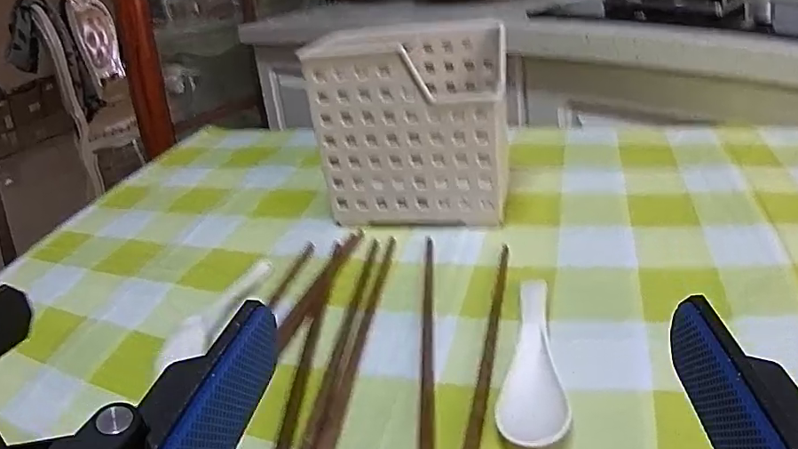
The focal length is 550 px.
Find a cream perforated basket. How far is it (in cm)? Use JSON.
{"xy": [409, 106], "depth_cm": 39.1}
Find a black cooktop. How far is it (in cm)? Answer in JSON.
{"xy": [764, 17], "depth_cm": 63.2}
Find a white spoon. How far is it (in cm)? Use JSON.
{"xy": [197, 330], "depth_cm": 29.9}
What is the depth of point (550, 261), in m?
0.377
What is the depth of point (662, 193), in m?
0.458
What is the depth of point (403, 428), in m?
0.248
